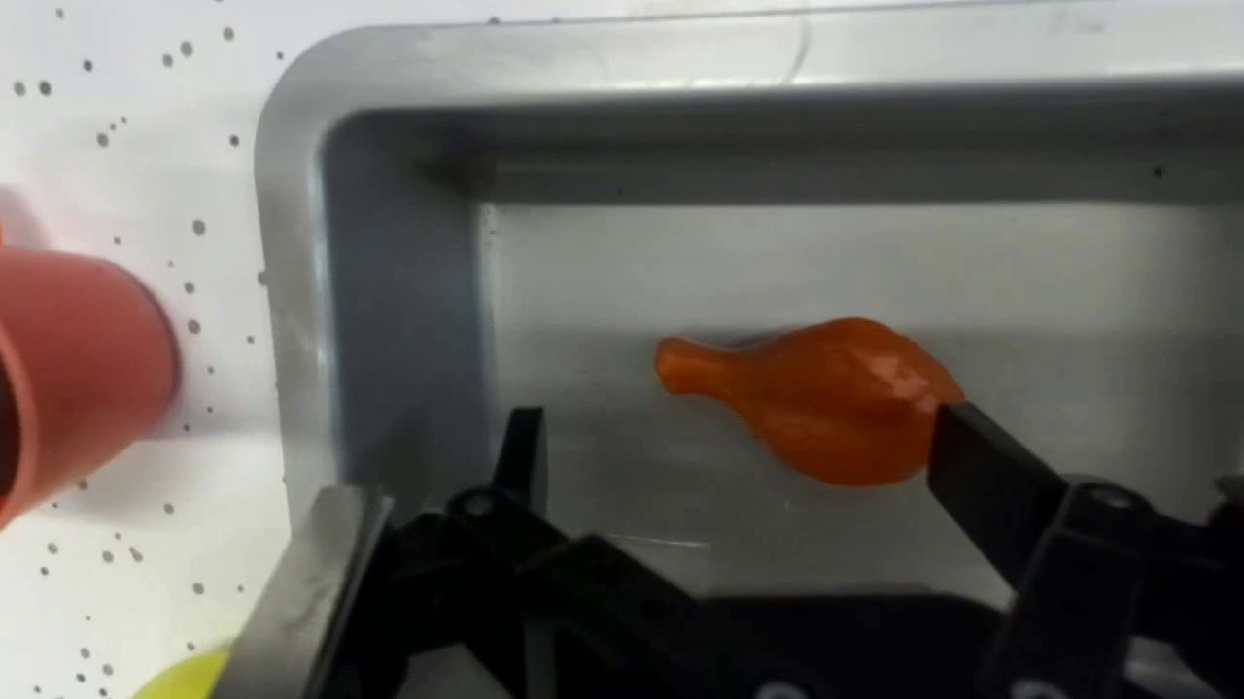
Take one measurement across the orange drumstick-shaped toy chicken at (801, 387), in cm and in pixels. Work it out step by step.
Real span ≈ 3.5 cm
Opposite edges: (768, 443), (843, 319)
Span in pixels = √((843 − 768)² + (443 − 319)²) = 145 px
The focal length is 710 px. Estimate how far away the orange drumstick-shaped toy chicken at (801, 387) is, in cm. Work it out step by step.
Depth = focal length × real span ÷ span in pixels = 710 × 3.5 ÷ 145 = 17.1 cm
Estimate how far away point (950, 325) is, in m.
0.191
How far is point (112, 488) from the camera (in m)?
0.187
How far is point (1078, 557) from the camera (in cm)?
9.4
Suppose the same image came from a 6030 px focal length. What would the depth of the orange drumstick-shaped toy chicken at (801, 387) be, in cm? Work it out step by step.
Depth = focal length × real span ÷ span in pixels = 6030 × 3.5 ÷ 145 = 145.6 cm
